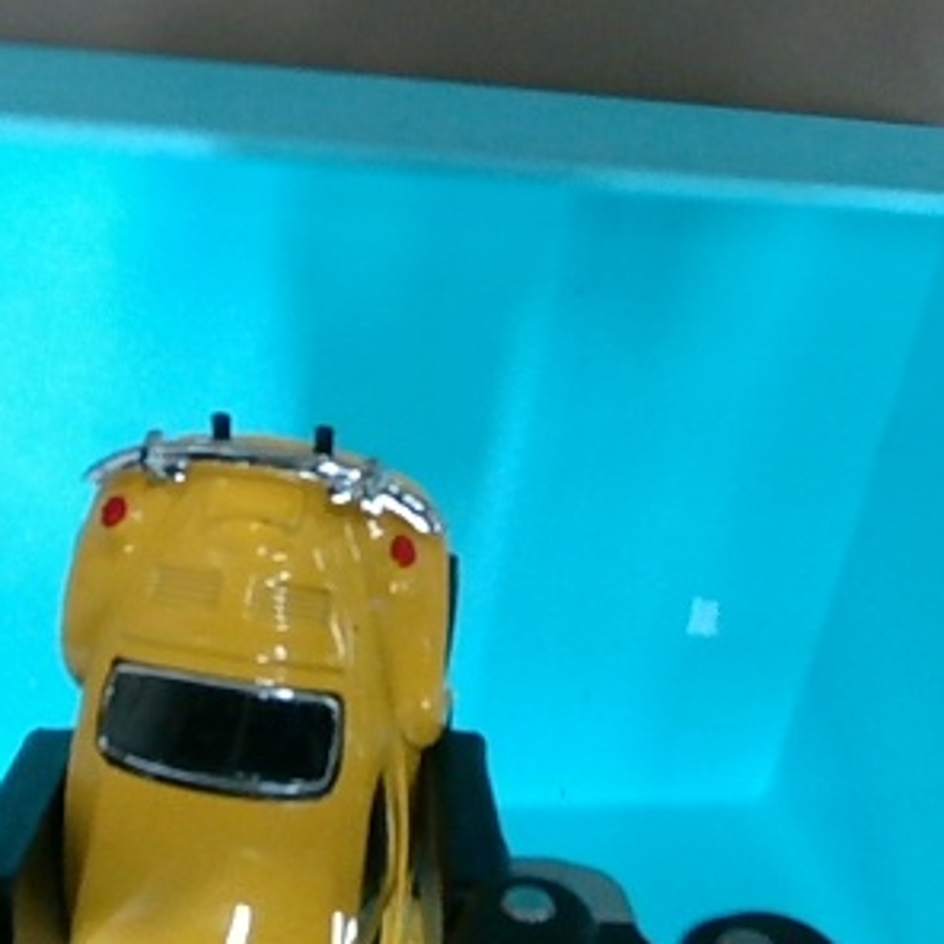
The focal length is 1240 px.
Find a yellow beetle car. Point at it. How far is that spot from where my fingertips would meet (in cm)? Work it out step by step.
Where the fingertips would meet: at (251, 800), depth ≈ 16.4 cm
Yellow beetle car: at (259, 604), depth ≈ 13.7 cm
Ahead = object depth − fingertip depth = 13.7 − 16.4 = -2.7 cm
Right of the fingertips ≈ 0.3 cm
Down from the fingertips ≈ -3.2 cm
Total distance = √(ahead² + right² + down²) = √((-2.7)² + 0.3² + (-3.2)²) = 4.2 cm
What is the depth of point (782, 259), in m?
0.319
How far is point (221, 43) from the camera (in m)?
0.281
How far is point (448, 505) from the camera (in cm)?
33.6
